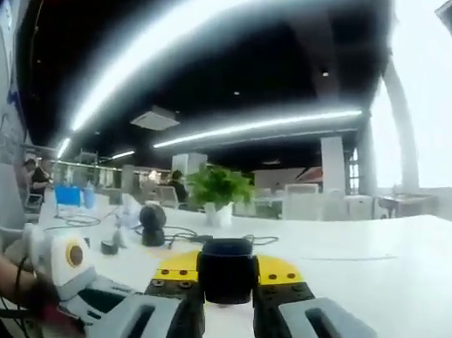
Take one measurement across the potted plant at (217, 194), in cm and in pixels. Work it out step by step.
True size ≈ 25.6 cm
Edges: (200, 205), (244, 178)
Size in pixels = √((244 - 200)² + (205 - 178)²) = 52 px
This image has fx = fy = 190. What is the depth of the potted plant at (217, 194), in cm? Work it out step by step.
Distance from the camera = focal length · true size / size in pixels = 190 · 25.6 / 52 = 93.5 cm
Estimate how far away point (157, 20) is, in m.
1.390
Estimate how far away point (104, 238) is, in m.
0.492
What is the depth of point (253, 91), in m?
2.974
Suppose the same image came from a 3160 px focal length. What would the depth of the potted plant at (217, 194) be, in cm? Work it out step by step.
Distance from the camera = focal length · true size / size in pixels = 3160 · 25.6 / 52 = 1555.7 cm
